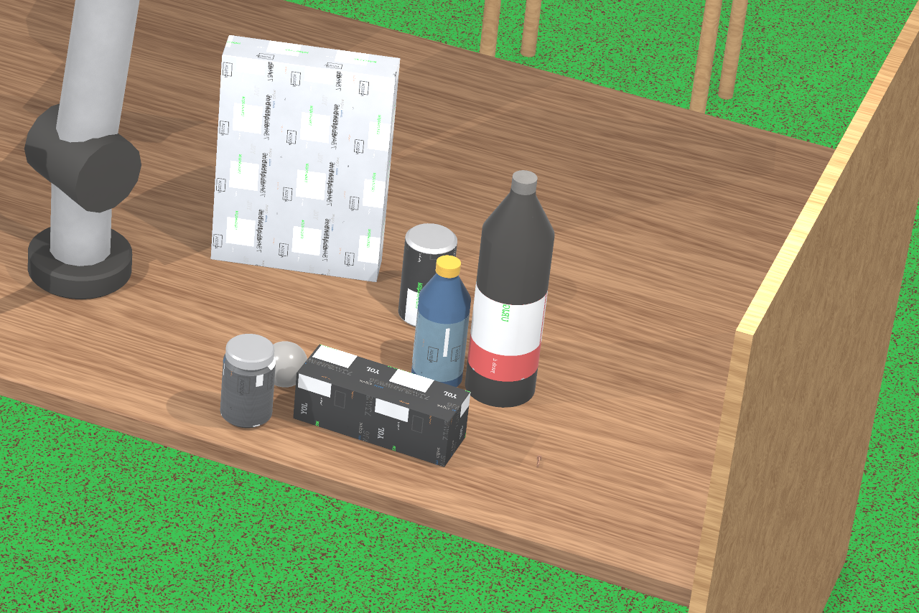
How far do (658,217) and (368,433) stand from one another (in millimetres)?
666

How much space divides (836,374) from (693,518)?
1.589ft

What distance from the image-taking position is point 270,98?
4.128 metres

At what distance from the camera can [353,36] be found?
15.660 ft

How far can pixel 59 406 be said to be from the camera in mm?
4021

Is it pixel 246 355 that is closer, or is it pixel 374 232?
pixel 246 355

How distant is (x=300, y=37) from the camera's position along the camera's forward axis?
4.758 meters

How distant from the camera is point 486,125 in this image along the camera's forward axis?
4.606 m

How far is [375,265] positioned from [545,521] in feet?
1.696

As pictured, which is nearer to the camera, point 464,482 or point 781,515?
point 464,482

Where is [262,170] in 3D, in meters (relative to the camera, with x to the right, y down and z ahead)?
(-0.250, -0.173, 4.190)

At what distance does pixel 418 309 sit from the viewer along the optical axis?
4.046 metres

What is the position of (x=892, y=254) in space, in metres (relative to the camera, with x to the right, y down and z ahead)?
(0.595, -0.072, 4.535)

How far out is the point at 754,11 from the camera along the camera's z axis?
6.391 metres

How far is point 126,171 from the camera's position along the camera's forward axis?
411.4 centimetres

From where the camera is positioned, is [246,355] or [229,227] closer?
[246,355]

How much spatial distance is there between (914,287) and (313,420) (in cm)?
191.7
